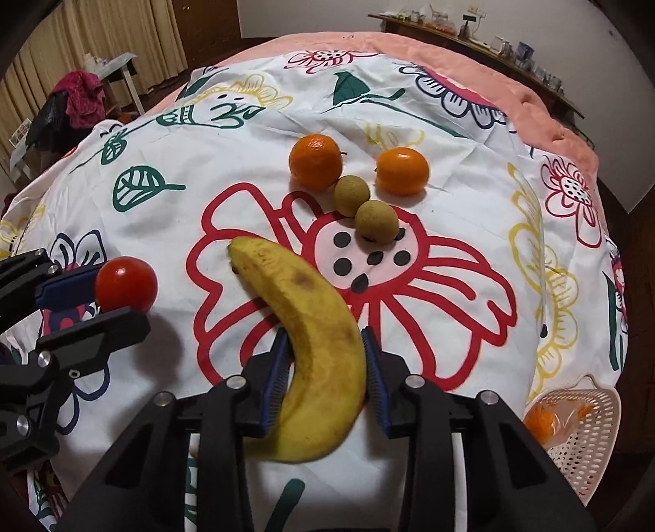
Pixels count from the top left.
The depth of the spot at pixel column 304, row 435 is 8.6 cm.
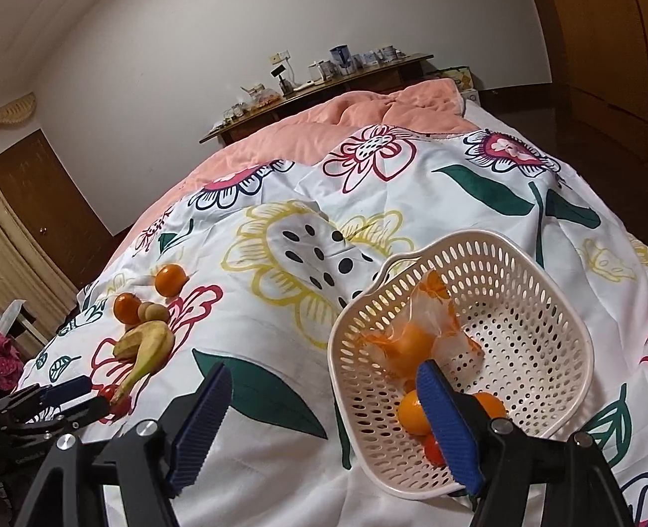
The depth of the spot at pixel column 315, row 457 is 16.4 cm.
